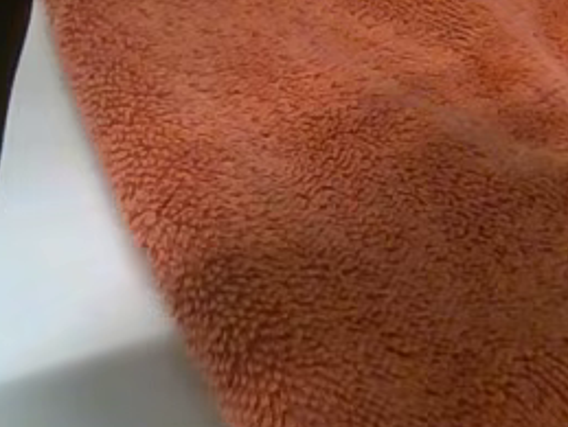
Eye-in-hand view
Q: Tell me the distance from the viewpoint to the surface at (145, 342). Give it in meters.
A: About 0.162m.
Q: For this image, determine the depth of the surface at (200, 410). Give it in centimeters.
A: About 15.2cm.
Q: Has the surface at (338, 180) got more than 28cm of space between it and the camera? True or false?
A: False.
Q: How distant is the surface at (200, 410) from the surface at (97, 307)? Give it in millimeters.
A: About 29mm.
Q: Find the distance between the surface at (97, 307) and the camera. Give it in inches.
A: About 6.5in.
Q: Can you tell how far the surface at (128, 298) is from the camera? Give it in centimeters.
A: About 16.6cm.
